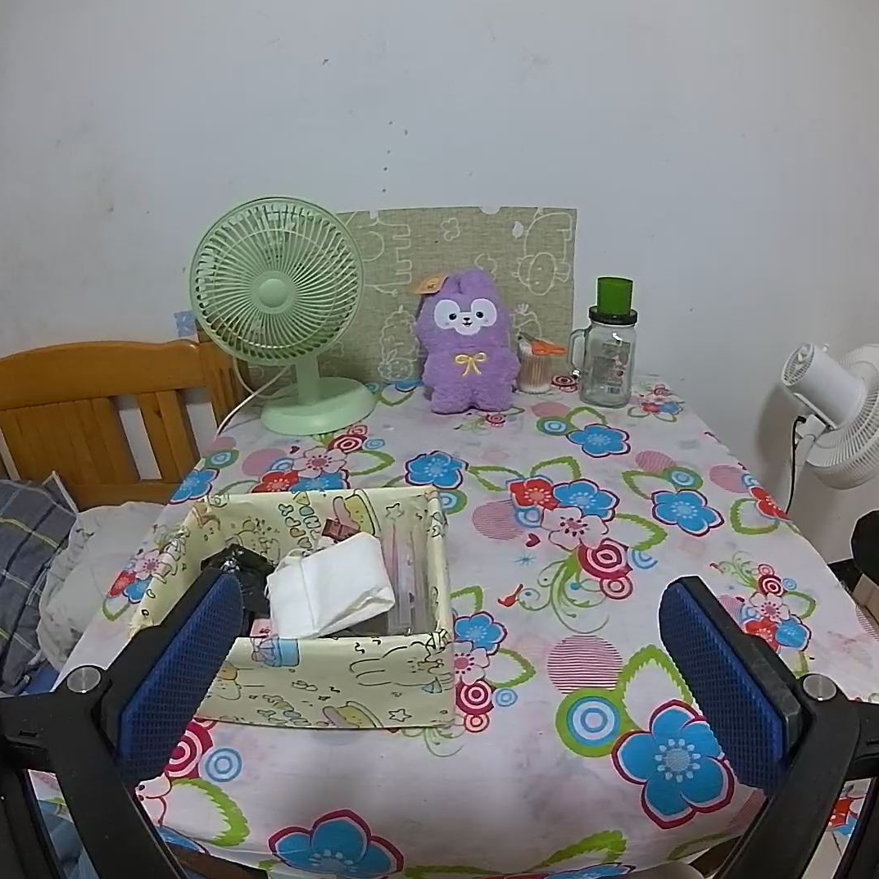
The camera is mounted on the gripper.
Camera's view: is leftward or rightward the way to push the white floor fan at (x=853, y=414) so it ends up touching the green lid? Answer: Leftward.
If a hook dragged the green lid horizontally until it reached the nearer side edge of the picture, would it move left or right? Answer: Right.
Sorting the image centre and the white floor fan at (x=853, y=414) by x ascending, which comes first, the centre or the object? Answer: The centre.
